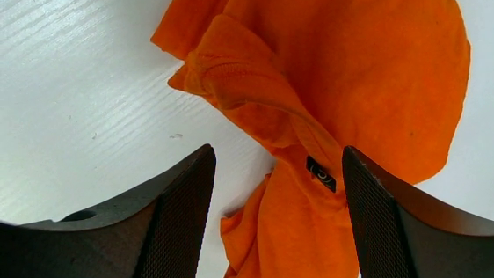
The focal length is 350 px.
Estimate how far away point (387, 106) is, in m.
0.173
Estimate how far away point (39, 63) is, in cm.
16.2
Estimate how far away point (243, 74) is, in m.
0.137
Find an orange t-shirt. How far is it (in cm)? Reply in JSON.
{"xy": [352, 55], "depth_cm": 16.1}
